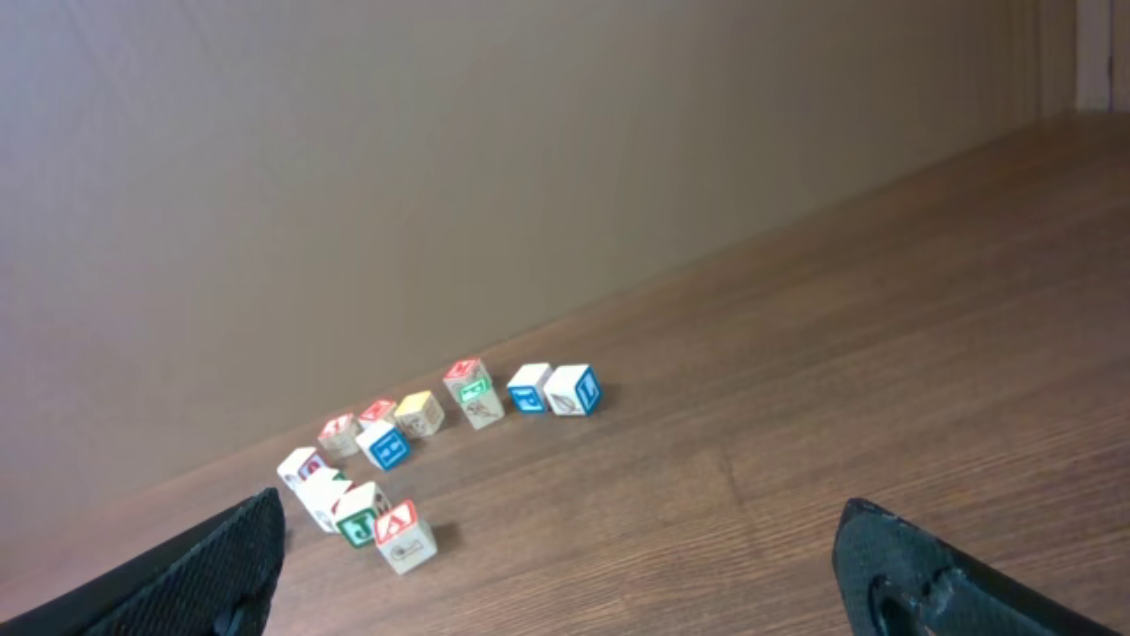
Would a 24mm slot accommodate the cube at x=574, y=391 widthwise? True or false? False.
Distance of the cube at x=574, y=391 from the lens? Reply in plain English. The cube at x=574, y=391 appears at a camera distance of 44.2cm.
